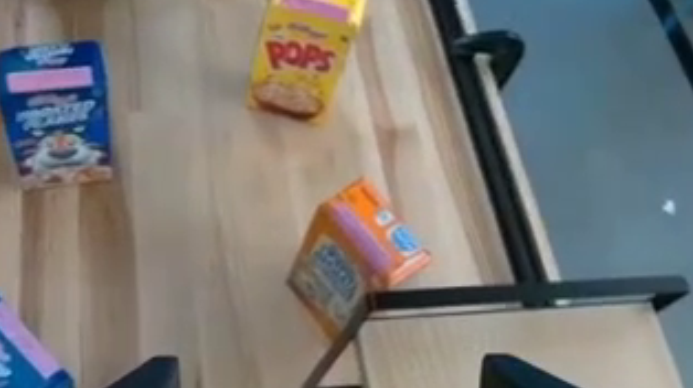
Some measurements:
To move the blue box at pixel [49, 76] onto the spot where the yellow cereal box at pixel [314, 9] is, which way and how far in camera left/right, up/down and forward/back? [cm]

Right 18.2 cm, up 7.1 cm, forward 7.6 cm.

From this view, does the blue box at pixel [49, 76] appear narrower than 5 cm? True or false?

False.

